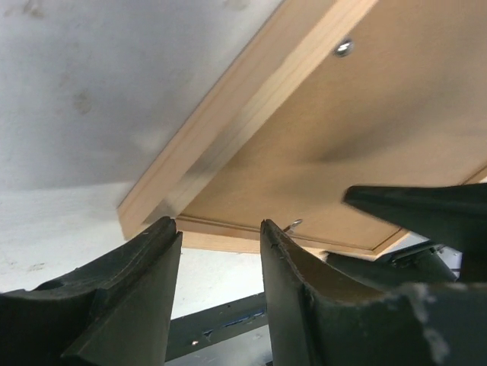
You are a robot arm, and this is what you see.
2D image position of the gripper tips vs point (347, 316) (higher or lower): higher
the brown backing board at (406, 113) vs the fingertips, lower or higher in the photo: higher
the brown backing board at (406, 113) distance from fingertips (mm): 139
